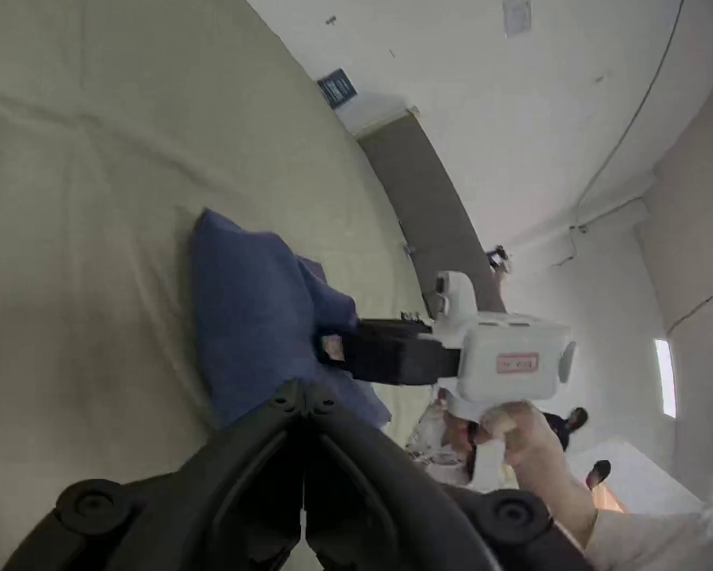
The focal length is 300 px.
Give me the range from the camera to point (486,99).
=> Somewhere near 1.378 m.
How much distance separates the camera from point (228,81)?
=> It's roughly 0.282 m from the lens.
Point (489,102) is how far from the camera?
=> Its depth is about 1.413 m.
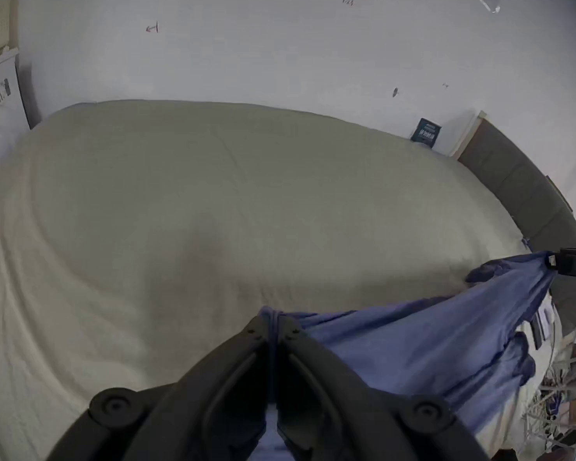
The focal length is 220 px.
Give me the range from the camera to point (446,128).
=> Somewhere near 0.935 m.
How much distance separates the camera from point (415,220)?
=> It's roughly 0.467 m from the lens.
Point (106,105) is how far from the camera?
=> Its depth is about 0.519 m.
